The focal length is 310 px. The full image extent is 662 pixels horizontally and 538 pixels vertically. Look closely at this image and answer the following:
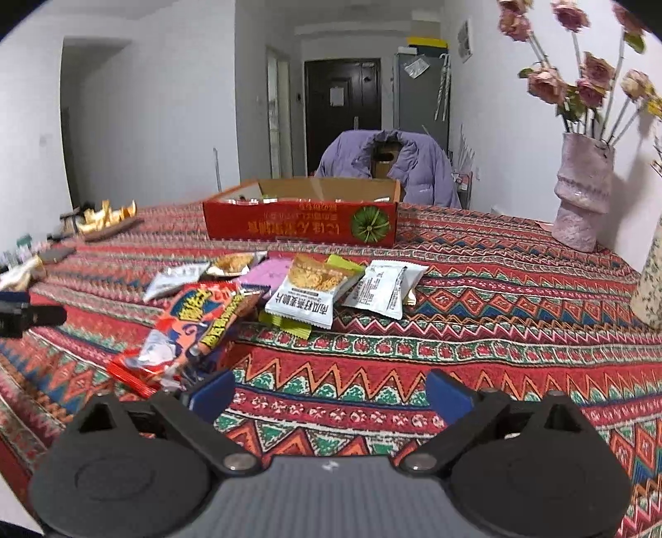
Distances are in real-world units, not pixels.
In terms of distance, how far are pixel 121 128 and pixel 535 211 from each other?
3.986 m

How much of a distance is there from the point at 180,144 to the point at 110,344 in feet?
10.447

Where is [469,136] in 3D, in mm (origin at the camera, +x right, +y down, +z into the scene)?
(977, -1164, 1826)

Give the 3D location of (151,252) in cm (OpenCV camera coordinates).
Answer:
(-32.8, -8.5, 48.5)

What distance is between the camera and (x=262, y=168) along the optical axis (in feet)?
10.718

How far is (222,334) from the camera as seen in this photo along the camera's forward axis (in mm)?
245

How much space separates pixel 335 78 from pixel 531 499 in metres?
5.146

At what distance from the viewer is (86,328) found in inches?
11.21

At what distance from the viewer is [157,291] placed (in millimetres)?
342

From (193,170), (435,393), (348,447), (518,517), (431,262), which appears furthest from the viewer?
(193,170)

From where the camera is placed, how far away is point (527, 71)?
37.5 cm

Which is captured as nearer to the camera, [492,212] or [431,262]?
[431,262]

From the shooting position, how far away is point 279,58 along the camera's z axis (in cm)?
309.2

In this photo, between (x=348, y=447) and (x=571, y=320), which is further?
(x=571, y=320)

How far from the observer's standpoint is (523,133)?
94.9 centimetres

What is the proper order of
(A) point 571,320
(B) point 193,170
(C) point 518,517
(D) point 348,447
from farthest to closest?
(B) point 193,170 → (A) point 571,320 → (D) point 348,447 → (C) point 518,517

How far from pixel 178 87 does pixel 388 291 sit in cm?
332.8

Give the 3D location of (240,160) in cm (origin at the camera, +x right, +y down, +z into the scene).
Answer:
(-90.7, -135.4, 271.0)

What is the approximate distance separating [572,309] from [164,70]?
12.039ft

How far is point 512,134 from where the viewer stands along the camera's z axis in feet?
3.512

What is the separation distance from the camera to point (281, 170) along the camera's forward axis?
396.0 cm

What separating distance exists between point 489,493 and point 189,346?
23.0 centimetres
